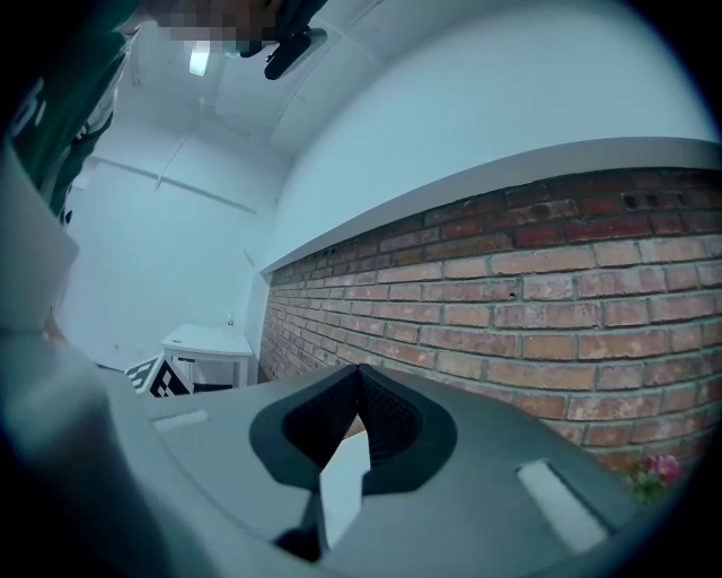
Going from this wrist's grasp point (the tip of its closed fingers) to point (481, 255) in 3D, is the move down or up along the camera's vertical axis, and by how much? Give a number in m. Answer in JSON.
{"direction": "up", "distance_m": 0.127}

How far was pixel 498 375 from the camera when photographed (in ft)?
0.92

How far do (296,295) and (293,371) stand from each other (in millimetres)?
500

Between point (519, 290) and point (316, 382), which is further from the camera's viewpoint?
point (519, 290)

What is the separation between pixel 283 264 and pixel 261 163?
1.65 m

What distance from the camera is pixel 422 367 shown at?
413mm

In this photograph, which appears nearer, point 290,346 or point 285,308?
point 290,346

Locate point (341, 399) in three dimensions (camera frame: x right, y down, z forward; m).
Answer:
(-0.011, 0.065, 0.087)

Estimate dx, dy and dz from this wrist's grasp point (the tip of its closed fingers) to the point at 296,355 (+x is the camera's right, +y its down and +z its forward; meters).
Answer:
(-0.383, 0.363, 0.840)

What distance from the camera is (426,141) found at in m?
0.37

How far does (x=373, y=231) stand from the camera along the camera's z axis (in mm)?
670

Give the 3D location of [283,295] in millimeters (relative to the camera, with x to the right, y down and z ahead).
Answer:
(-636, 77, 1330)

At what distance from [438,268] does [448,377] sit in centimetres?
28.5

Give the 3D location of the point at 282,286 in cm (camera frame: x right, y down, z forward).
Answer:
(-68.5, 0.3, 140.9)

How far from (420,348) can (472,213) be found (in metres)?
0.39

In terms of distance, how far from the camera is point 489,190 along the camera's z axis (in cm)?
32.1

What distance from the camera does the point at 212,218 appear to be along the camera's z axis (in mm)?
1446

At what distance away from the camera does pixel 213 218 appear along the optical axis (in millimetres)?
1454

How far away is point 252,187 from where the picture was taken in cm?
171.8

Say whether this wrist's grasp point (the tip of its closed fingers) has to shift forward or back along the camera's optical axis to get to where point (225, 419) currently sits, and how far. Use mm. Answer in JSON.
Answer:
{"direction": "back", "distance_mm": 64}

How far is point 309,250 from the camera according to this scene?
0.92 metres

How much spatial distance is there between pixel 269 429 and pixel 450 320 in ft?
1.41

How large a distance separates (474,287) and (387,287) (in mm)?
269

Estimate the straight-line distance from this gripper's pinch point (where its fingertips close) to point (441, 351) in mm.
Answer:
367

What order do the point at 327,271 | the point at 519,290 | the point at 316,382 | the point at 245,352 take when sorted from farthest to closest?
the point at 245,352 → the point at 327,271 → the point at 519,290 → the point at 316,382

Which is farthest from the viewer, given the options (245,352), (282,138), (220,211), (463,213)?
(282,138)

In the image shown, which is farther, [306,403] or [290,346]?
[290,346]
